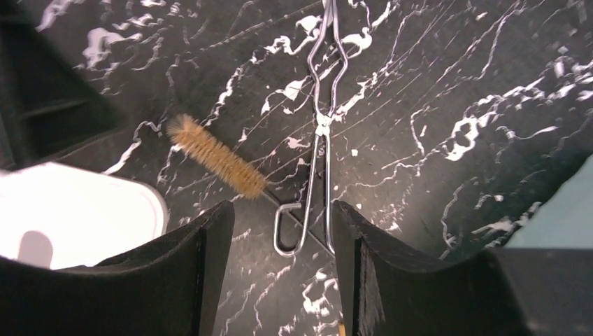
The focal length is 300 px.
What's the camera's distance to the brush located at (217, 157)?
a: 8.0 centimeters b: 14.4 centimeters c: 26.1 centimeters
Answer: c: 26.1 centimeters
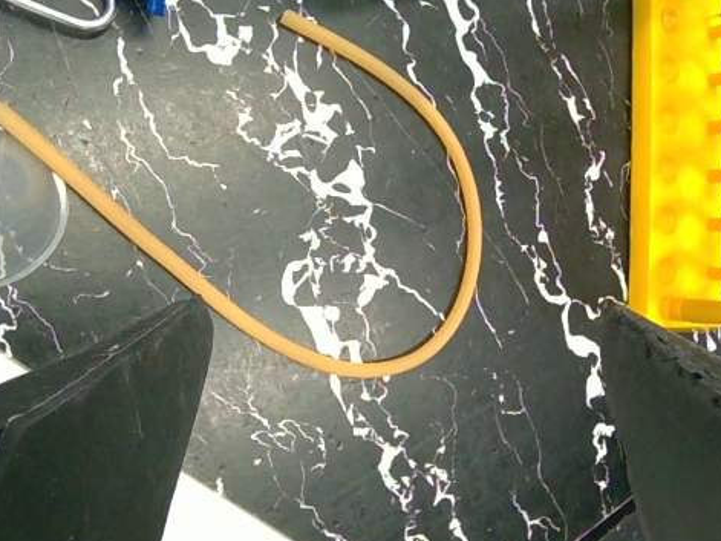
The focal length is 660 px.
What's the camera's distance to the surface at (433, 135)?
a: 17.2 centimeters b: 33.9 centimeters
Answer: b: 33.9 centimeters
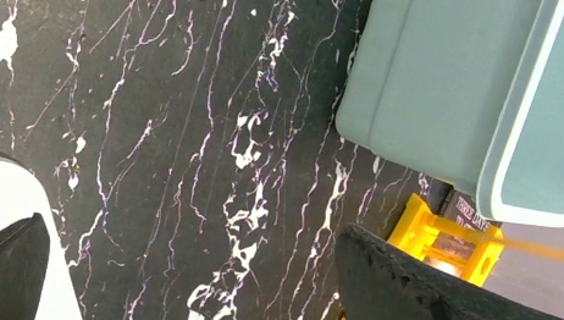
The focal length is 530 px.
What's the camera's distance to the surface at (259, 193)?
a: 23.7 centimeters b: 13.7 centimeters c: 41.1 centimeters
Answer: c: 41.1 centimeters
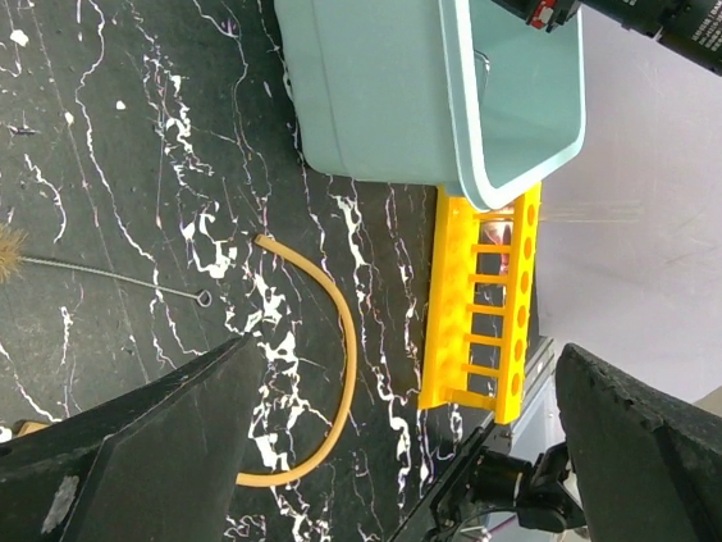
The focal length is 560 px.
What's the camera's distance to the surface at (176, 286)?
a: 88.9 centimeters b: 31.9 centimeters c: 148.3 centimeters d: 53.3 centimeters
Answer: b: 31.9 centimeters
